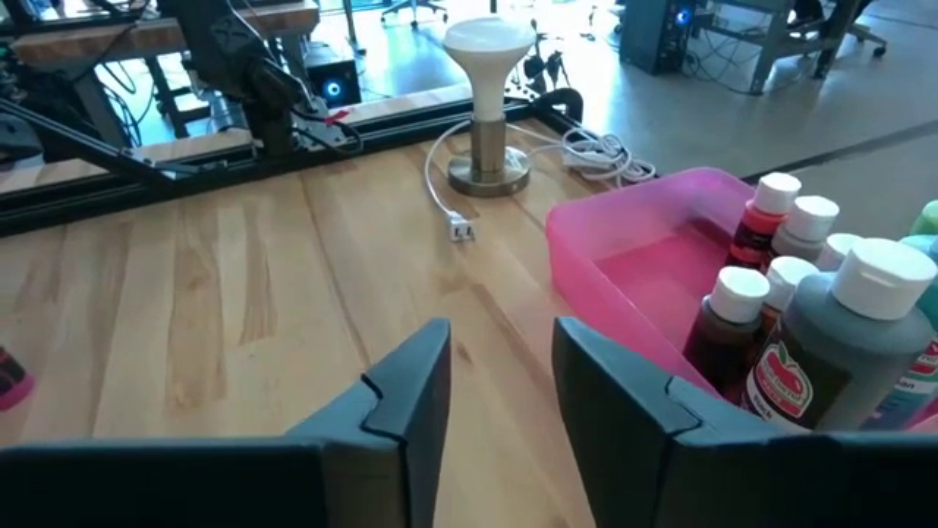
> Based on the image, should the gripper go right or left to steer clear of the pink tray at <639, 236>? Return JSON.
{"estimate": "left"}
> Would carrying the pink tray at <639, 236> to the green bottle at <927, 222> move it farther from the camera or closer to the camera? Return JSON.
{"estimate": "closer"}
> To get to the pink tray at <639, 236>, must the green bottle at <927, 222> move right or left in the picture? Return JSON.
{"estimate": "left"}
